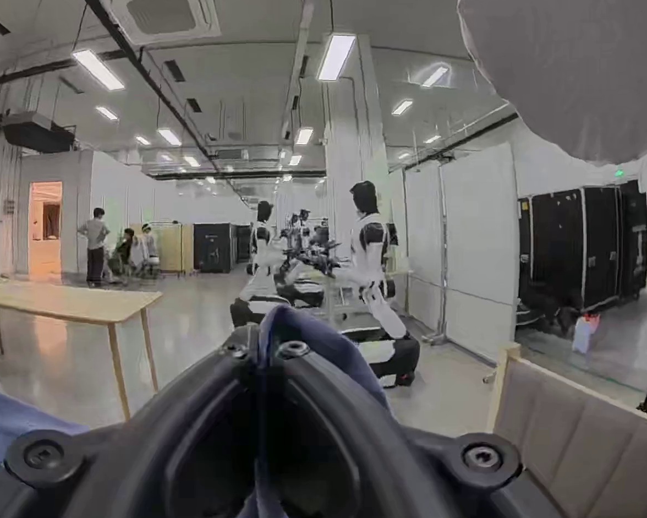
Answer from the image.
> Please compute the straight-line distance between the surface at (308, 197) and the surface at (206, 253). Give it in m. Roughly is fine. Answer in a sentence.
The real-world distance between the surface at (308, 197) and the surface at (206, 253) is approximately 3.2 m.
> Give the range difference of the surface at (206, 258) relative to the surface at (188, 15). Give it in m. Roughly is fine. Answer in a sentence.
From the camera, the surface at (206, 258) is more distant than the surface at (188, 15) by 5.4 m.
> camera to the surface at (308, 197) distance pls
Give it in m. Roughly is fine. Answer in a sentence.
From the lens, the surface at (308, 197) is about 8.4 m away.
